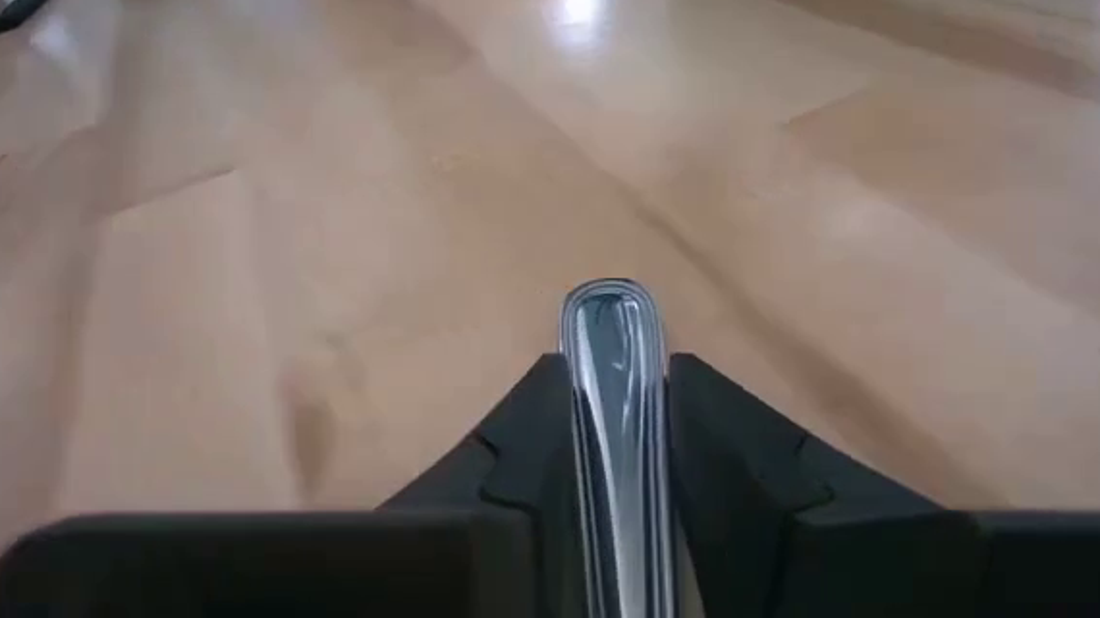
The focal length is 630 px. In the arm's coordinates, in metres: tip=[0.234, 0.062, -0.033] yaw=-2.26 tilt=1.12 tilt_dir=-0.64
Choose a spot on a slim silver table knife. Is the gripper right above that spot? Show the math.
Slim silver table knife: pixel (614, 387)
Going straight down, the gripper lands at: (628, 380)
Offset right in the picture ~ -0.002 m
Offset up in the picture ~ -0.008 m
Picture right, in the arm's axes = (cos(yaw), sin(yaw)) = (cos(-2.26), sin(-2.26)) = (-0.636, -0.772)
Picture up, in the arm's axes = (-sin(yaw), cos(yaw)) = (0.772, -0.636)
Move = offset right * picture right + offset up * picture up = -0.002 * (-0.636, -0.772) + (-0.008) * (0.772, -0.636) = (-0.005, 0.007) m
New position = tip + move = (0.234, 0.062) + (-0.005, 0.007) = (0.229, 0.069) m
Distance to move = sqrt((-0.005)**2 + 0.007**2) = 0.009 m
Lined up (within 0.02 m)? 0.009 < 0.02, so yes
